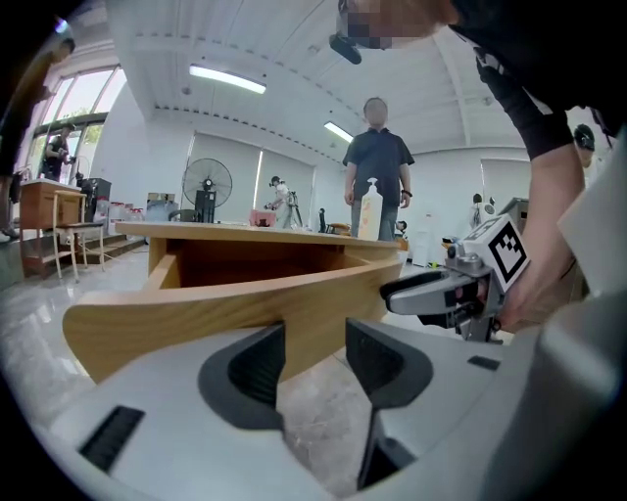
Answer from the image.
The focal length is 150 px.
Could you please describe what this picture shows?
A gripper is positioned in front of an open wooden drawer in a bright indoor space, with several people and various pieces of equipment in view.
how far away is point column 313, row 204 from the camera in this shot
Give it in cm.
444 cm
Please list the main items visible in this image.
Drawer, grippers, pump bottle, fan, people, ceiling lights, tripod
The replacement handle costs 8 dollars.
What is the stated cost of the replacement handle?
8 dollars
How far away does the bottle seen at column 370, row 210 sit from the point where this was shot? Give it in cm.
63 cm
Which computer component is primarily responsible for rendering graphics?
The graphics processing unit (GPU)
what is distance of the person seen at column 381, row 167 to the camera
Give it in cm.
90 cm
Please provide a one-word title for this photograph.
Workshop
